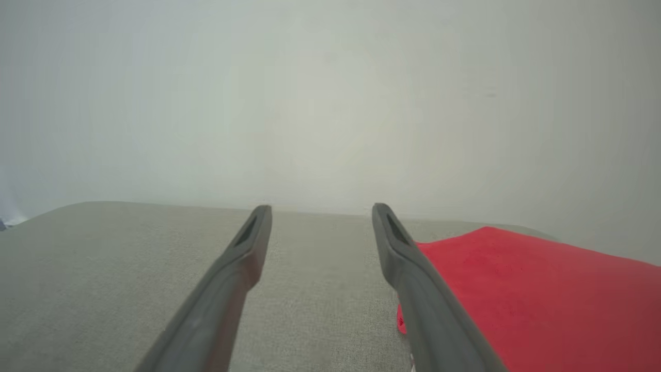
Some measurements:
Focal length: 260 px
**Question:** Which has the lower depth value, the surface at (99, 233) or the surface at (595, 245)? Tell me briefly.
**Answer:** Looks like the surface at (99, 233).

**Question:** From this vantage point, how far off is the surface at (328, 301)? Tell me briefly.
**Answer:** Its depth is about 27.3 centimetres.

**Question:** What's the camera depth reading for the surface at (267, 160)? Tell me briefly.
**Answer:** Maybe 60.9 centimetres.

